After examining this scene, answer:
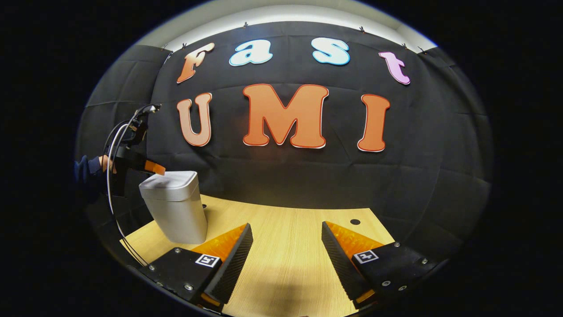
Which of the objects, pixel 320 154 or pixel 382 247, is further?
pixel 320 154

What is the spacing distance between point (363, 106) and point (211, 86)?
0.737 meters

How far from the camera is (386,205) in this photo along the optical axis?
0.632 m

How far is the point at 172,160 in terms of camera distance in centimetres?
73.9

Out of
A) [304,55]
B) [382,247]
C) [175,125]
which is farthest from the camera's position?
[175,125]

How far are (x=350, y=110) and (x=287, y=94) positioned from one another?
0.919 ft

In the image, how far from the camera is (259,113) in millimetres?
582

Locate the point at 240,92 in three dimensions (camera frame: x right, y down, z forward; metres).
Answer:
(-0.188, -0.345, 0.570)

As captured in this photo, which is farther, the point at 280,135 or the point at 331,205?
the point at 331,205

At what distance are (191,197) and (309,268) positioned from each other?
482 mm

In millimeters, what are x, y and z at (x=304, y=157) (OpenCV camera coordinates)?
(101, -7, 619)

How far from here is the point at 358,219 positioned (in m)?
0.581

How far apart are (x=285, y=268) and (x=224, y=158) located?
610mm

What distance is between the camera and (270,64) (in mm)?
522

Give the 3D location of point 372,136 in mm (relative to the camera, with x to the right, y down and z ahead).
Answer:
(414, -117, 544)

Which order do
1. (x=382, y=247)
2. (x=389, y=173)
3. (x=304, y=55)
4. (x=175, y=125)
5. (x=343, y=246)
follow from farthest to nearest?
1. (x=175, y=125)
2. (x=389, y=173)
3. (x=304, y=55)
4. (x=343, y=246)
5. (x=382, y=247)

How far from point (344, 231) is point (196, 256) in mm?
134

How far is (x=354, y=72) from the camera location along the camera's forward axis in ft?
1.565

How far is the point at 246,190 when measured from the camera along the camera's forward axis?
72.7 cm

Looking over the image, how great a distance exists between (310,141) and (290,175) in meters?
0.201

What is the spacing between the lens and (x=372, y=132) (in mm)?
539

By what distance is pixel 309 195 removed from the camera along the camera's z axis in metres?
0.681

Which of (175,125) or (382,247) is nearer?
(382,247)
